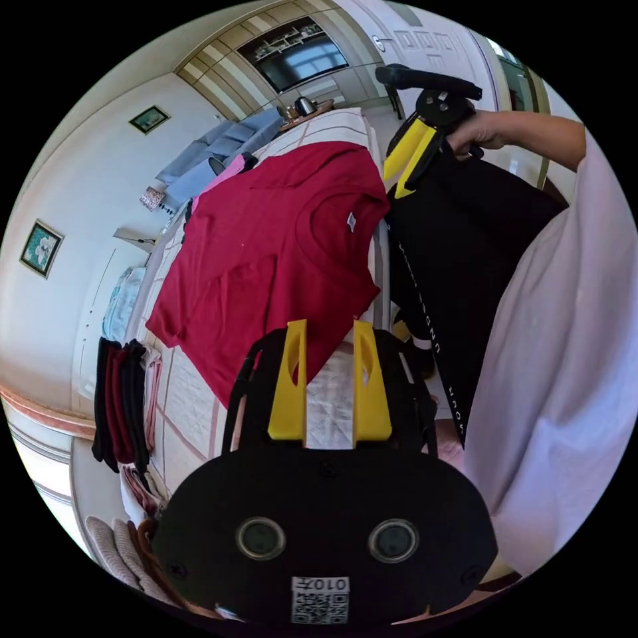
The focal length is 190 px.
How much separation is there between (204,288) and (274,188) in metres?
0.244

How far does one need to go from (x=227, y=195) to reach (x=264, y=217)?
32.4cm

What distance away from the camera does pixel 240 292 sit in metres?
0.248

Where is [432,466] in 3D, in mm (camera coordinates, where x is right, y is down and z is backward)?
(36, 45, -43)

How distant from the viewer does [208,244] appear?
39.2 centimetres

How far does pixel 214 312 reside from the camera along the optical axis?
260 millimetres

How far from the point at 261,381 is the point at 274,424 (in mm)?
23

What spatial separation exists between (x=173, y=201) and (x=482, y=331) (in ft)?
9.462

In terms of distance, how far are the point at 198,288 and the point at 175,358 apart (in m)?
0.156

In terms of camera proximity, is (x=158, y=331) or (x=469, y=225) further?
(x=158, y=331)

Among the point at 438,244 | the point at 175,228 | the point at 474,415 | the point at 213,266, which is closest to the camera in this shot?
the point at 474,415

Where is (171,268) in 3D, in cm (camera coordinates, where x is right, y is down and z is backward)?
(-55.5, -21.0, -53.4)

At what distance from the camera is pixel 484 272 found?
16.6 centimetres

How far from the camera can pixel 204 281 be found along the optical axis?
0.317 m

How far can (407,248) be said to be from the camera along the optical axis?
0.876ft

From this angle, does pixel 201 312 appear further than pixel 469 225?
Yes

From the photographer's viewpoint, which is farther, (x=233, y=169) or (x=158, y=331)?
(x=233, y=169)

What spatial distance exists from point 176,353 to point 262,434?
38.3 centimetres

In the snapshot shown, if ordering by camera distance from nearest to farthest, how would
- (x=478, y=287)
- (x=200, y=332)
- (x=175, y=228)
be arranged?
(x=478, y=287), (x=200, y=332), (x=175, y=228)

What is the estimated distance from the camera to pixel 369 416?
0.067m

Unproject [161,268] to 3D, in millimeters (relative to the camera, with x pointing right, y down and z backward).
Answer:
(-821, -291, -713)

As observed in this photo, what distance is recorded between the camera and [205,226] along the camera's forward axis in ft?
1.479

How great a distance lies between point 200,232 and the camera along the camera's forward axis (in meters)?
0.461
